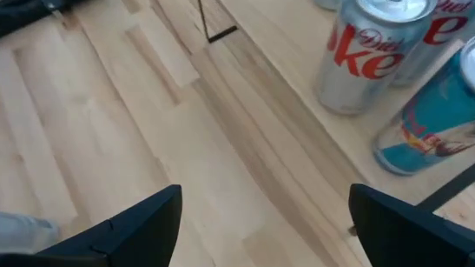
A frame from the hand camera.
Q: To shift the view from the white canned beverage near x=326, y=3 toward the silver soda can near x=465, y=10, should the camera pan left or right?
A: right
Q: If the silver soda can near x=465, y=10 were picked up and set down right beside the white canned beverage near x=326, y=3, would it have moved mostly toward the camera or away from the camera?
A: away from the camera
Q: If the right side of the image is trimmed away right up to the gripper, is the silver soda can near x=465, y=10 removed?
A: yes
Q: If the gripper pulled the white canned beverage near x=326, y=3 sideways toward itself, which way would the white canned beverage near x=326, y=3 slide, left or right, from the camera's view?
A: left
